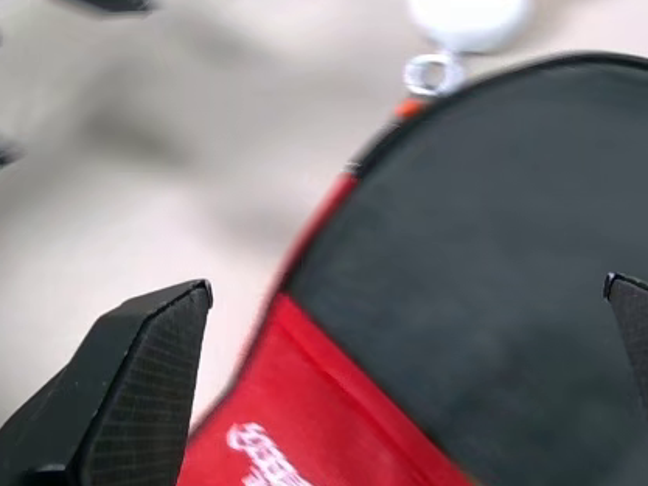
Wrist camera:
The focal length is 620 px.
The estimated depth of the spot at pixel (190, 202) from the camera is 28.5 cm.
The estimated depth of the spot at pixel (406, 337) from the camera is 20.4 cm.
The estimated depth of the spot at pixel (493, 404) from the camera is 18.5 cm.
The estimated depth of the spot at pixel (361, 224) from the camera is 23.2 cm.
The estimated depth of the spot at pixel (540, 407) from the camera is 17.9 cm.
